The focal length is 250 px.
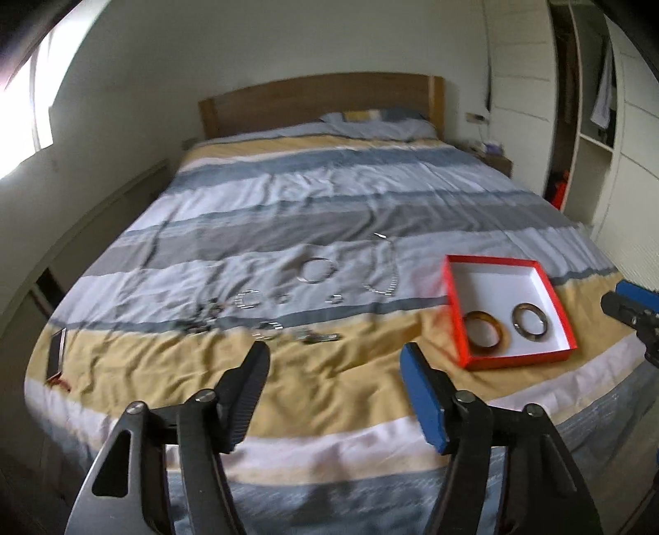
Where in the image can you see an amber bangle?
(485, 333)

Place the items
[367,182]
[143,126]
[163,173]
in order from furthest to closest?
[163,173] > [143,126] > [367,182]

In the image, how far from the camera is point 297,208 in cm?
67.0

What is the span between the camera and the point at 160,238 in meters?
0.628

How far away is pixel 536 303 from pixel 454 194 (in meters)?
0.454

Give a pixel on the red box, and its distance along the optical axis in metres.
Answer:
(452, 305), 0.356 metres

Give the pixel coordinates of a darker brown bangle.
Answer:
[531, 321]

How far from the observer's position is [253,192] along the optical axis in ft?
2.691

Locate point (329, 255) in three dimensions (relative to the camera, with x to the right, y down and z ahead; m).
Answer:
(-0.011, -0.048, 0.495)

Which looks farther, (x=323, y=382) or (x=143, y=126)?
(x=143, y=126)

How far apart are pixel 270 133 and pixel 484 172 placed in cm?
126.5

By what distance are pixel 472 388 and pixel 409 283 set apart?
20.9 cm

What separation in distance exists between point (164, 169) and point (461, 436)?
2405 mm

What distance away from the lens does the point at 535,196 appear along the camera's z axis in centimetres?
67.1

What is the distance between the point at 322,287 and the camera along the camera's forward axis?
428 mm

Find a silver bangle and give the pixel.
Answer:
(315,270)

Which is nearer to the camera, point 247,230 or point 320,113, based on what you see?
point 247,230

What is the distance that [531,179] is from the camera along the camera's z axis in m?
1.290

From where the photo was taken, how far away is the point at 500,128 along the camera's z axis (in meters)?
1.465

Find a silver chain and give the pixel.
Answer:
[382, 268]

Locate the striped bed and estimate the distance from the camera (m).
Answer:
(329,198), 0.713 m

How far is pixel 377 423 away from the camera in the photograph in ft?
0.820

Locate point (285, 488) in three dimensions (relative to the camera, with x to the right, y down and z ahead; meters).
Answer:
(-0.049, 0.206, 0.185)
